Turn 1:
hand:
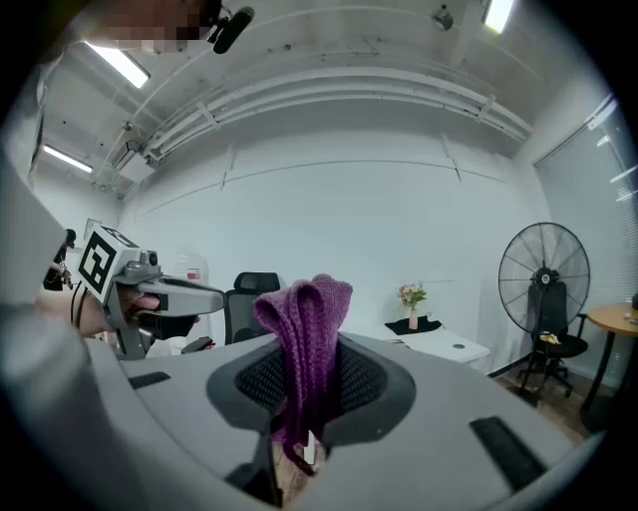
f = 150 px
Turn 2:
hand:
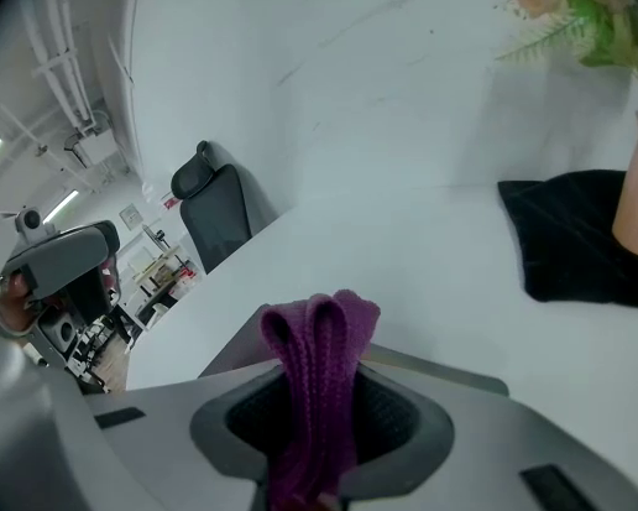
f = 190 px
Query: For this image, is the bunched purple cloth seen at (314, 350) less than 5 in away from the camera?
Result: yes
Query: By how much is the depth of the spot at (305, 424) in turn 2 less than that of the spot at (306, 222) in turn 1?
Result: 46.6 in
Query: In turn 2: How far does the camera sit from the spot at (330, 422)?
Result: 2.8 in
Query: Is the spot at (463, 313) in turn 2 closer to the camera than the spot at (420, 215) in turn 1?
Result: yes
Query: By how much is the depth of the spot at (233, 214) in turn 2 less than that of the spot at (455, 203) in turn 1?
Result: 14.5 in
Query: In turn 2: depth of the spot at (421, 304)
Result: 5.6 in
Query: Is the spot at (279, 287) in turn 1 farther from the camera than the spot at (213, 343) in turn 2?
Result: yes
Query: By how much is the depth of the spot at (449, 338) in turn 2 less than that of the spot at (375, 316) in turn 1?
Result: 37.8 in
